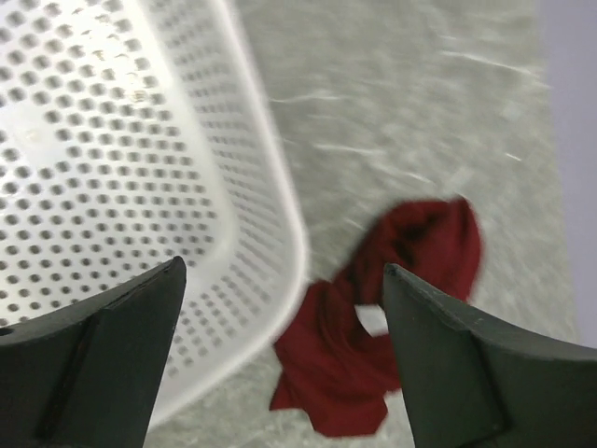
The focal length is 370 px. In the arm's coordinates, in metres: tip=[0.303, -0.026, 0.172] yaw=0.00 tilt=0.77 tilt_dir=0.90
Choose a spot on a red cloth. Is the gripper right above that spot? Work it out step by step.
Red cloth: at (340, 371)
Where the gripper would land: (180, 192)
Offset right in the picture ≈ 0.141 m
Offset up in the picture ≈ -0.201 m
Picture right, in the arm's axes = (cos(yaw), sin(yaw)) = (cos(0.00), sin(0.00)) = (1.000, 0.000)
Picture up, in the arm's axes = (-sin(yaw), cos(yaw)) = (0.000, 1.000)
Move = offset right · picture right + offset up · picture up = 0.141 · (1.000, 0.000) + (-0.201) · (0.000, 1.000) = (0.141, -0.201) m
New position = tip + move = (0.303, -0.026) + (0.141, -0.201) = (0.444, -0.227) m
Distance to move = √(0.141² + (-0.201)²) = 0.246 m
Lined up (within 0.02 m)? 0.246 ≥ 0.02, so no
